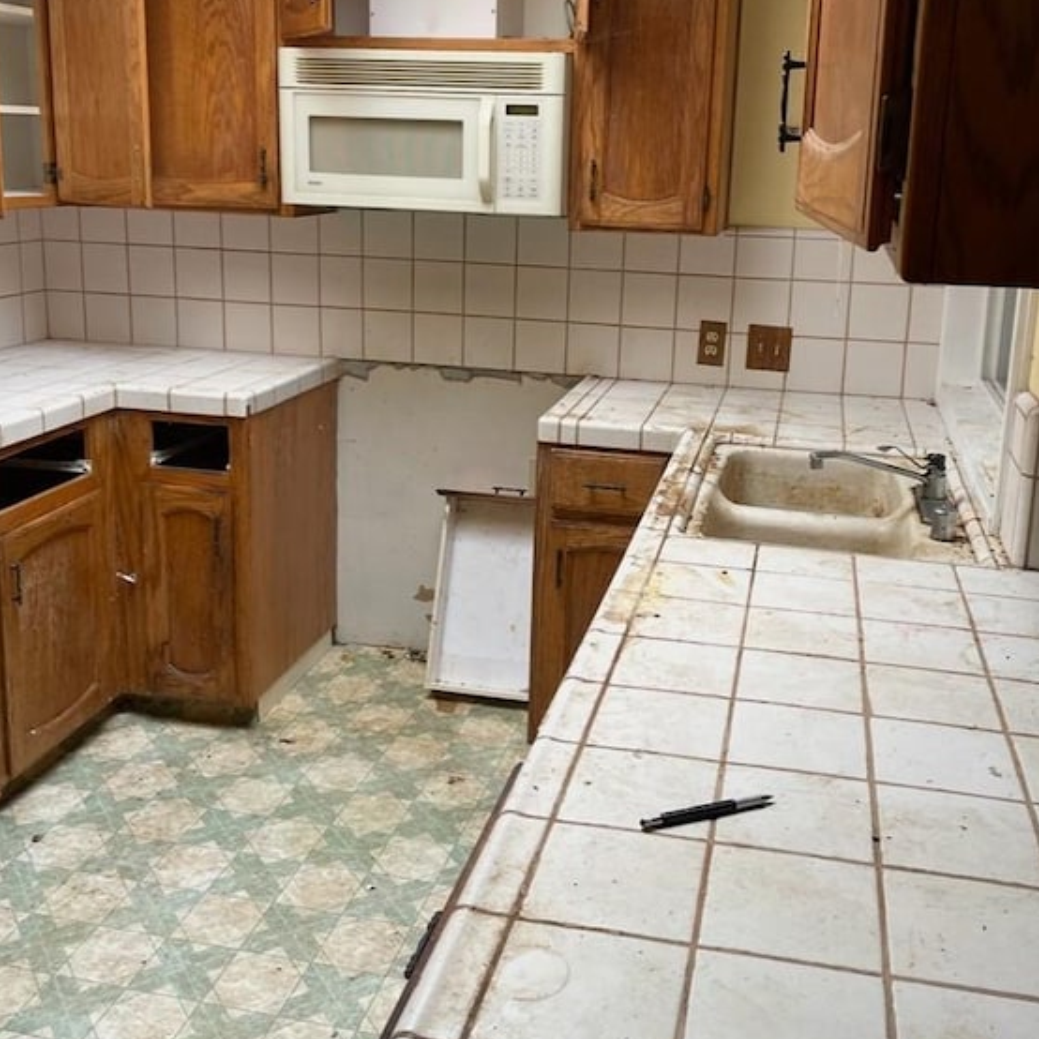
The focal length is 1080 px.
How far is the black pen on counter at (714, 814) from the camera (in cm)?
88.3
